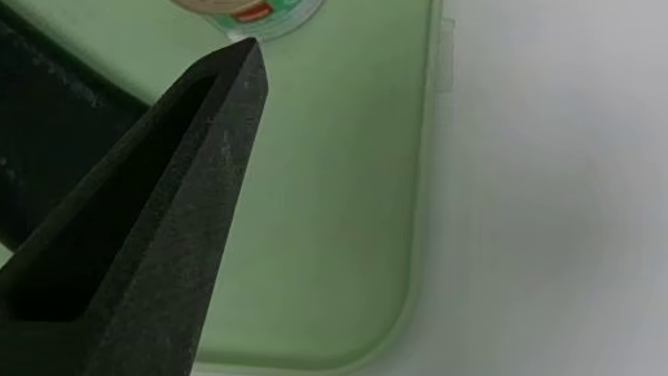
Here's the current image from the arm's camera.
### How far does the camera sit from the spot at [330, 332] in centimeters?
32.0 cm

### Can you measure the spot at [310, 0] to the spot at [330, 332] in centimeters?
12.9 cm

### Is the spot at [512, 349] less than 10 cm out from the lens? Write 1 for yes and 0 for no.
0

### If I drew a straight line from the spot at [667, 132] to the spot at [86, 114], how long would it be in centimeters?
21.6 cm

### am i right that the spot at [310, 0] is further from camera than the spot at [581, 230]
Write 1 for yes and 0 for no.
1

### Tell me how far into the scene the spot at [667, 132] sits, measured from the camera. Use centimeters.
29.2 cm

